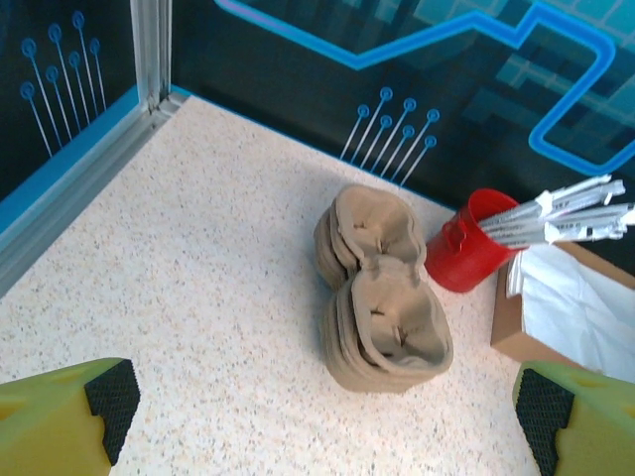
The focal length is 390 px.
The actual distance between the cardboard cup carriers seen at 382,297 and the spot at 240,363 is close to 16.0 cm.
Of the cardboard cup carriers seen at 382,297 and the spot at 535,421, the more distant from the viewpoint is the cardboard cup carriers seen at 382,297.
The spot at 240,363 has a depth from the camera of 39.6 cm.
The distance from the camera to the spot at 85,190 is 46.5 cm.
